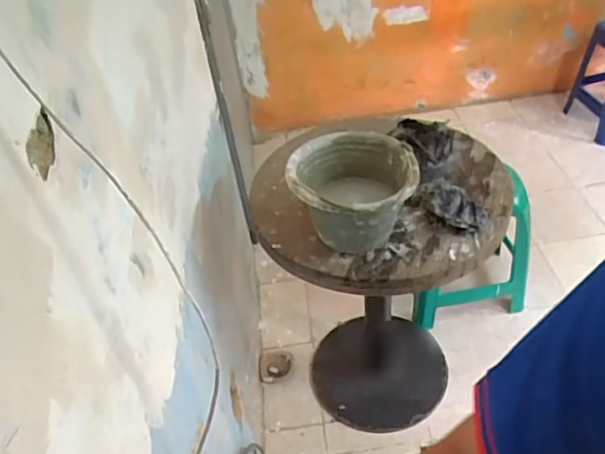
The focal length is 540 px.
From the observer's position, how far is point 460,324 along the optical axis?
5.844 ft

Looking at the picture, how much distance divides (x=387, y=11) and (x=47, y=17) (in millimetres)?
2151

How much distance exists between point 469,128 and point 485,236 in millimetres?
1851

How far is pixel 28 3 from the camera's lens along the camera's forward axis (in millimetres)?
527

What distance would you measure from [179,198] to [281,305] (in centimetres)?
110.0

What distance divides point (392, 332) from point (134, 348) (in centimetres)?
121.4

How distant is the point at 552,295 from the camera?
5.833 feet

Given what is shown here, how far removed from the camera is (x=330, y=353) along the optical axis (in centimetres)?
176.0

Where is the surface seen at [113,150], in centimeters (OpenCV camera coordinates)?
(-24.2, -9.8, 71.2)

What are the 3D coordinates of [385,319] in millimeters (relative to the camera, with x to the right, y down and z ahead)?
(276, 307, 1798)

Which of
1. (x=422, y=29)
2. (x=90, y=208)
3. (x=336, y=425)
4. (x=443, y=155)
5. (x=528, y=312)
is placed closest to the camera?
(x=90, y=208)

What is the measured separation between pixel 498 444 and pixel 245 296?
1.47 m

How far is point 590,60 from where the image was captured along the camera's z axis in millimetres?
2432

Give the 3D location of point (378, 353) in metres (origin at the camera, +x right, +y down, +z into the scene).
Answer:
(0.248, 0.408, 1.753)

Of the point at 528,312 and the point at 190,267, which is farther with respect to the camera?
the point at 528,312

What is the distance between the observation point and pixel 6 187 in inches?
17.76

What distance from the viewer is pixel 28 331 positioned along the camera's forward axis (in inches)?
18.10

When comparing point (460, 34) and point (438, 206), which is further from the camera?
point (460, 34)

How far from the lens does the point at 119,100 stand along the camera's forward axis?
2.540 ft

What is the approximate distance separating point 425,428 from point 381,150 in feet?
2.83

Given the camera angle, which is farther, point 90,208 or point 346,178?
point 346,178

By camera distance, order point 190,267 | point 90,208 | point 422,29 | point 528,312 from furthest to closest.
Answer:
1. point 422,29
2. point 528,312
3. point 190,267
4. point 90,208

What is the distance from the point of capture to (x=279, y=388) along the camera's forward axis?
5.721ft
